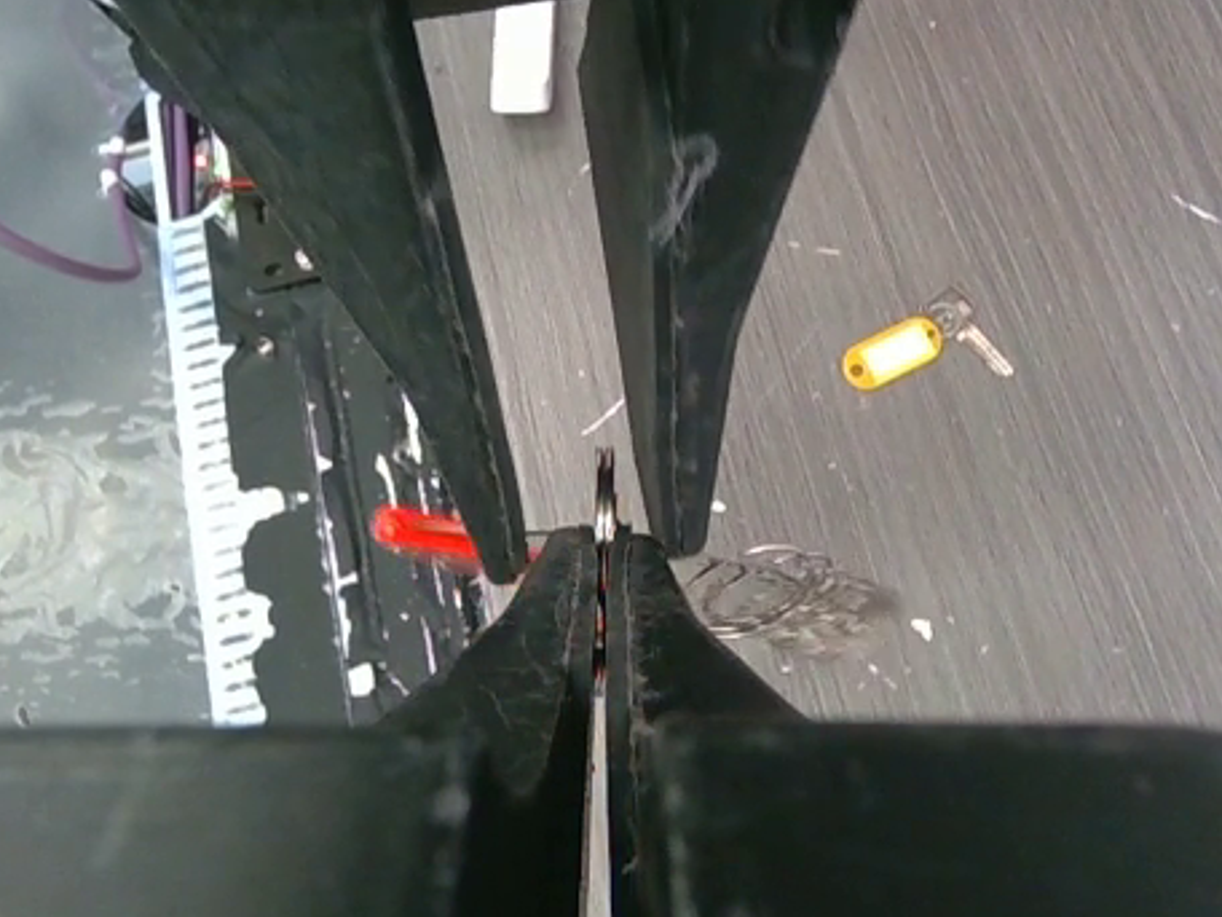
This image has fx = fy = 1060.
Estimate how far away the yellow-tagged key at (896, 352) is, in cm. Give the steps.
Real size ~ 5.0 cm
Opposite edges: (845, 376), (942, 331)
Size in the image = sqrt((942 - 845)**2 + (376 - 331)**2) = 107 px
Depth = focal length * real size / size in the image = 1060 * 5.0 / 107 = 49.5 cm
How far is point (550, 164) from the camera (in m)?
0.546
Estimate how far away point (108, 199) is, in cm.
57.4
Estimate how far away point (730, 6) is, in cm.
8.9
